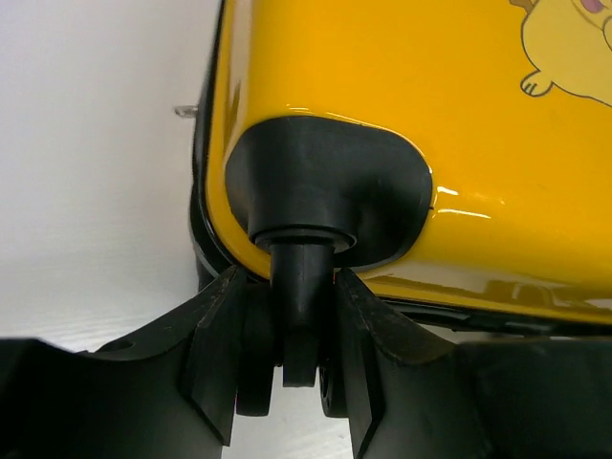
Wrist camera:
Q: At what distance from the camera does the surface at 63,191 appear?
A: About 12.0 inches.
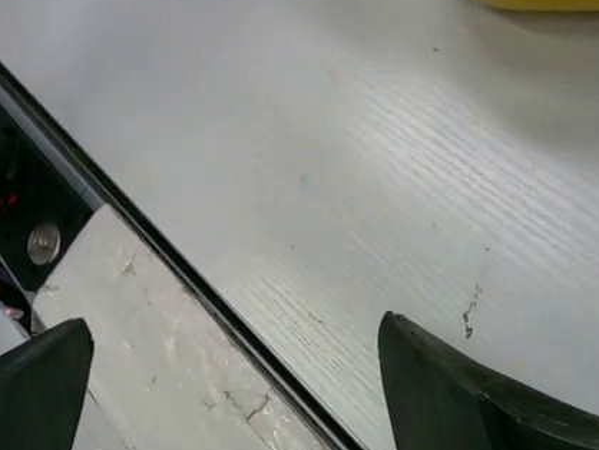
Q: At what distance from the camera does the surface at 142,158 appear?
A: About 13.5 inches.
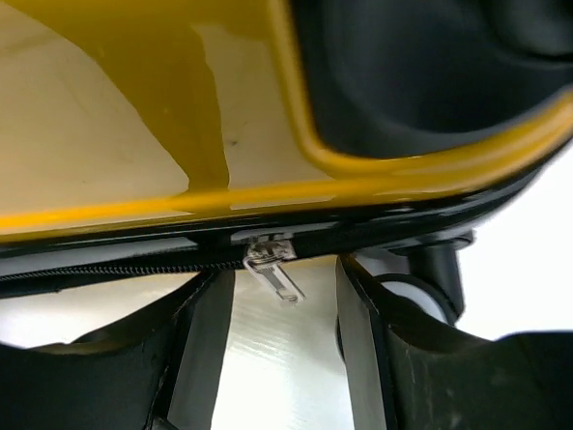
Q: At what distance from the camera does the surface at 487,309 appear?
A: About 8.1 inches.
